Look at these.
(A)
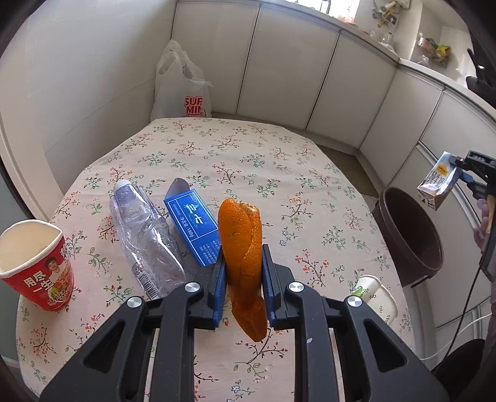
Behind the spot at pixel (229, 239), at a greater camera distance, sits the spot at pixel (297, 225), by 7.7 inches.
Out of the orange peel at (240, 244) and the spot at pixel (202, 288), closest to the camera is the spot at pixel (202, 288).
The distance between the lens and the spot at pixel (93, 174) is 10.9 inches.
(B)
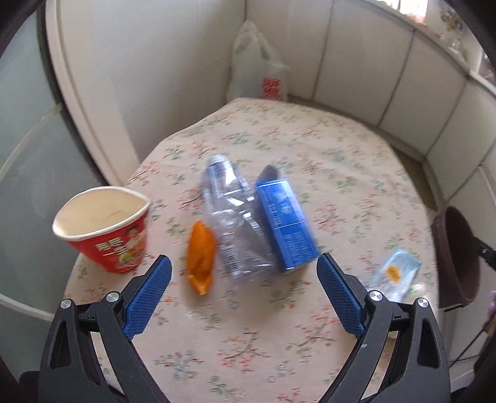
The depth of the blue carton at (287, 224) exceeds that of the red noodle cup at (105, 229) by 2.0 inches.
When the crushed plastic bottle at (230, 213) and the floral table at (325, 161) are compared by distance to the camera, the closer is the crushed plastic bottle.
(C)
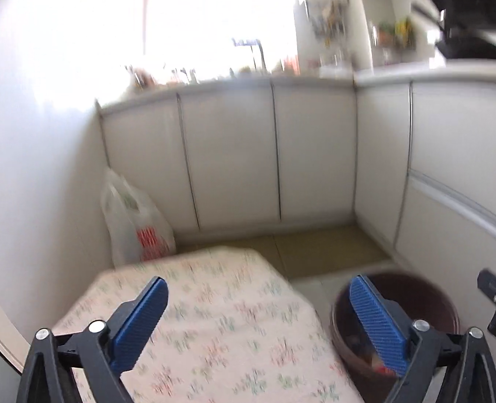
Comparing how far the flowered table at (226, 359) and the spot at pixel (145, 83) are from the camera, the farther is the spot at pixel (145, 83).
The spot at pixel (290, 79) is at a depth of 34.7 inches.
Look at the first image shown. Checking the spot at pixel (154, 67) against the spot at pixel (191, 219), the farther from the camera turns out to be the spot at pixel (154, 67).
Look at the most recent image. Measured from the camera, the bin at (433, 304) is 12.4 inches away.
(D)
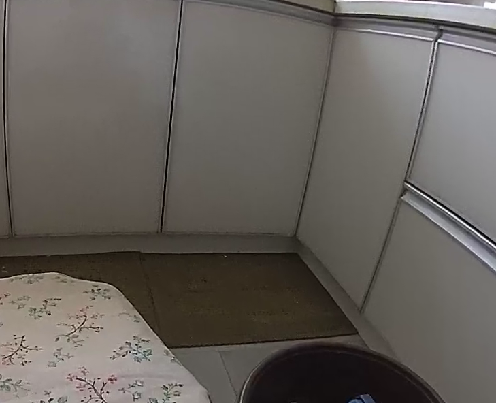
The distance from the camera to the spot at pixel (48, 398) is 14.0 inches.
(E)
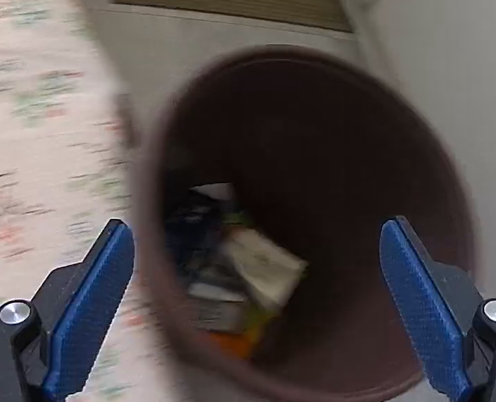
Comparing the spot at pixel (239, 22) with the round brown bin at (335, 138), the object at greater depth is the spot at pixel (239, 22).
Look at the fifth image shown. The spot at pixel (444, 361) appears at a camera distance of 2.9 inches.
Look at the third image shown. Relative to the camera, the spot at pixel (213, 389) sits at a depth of 9.8 inches.
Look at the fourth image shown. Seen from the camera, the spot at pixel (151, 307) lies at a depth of 37.6 inches.
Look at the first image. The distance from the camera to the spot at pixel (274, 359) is 6.2 inches.
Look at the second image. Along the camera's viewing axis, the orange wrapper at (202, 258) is 8.2 inches out.
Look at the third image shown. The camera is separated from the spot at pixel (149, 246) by 35.6 inches.
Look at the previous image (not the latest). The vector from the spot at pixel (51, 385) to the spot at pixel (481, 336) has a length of 25.9 inches.
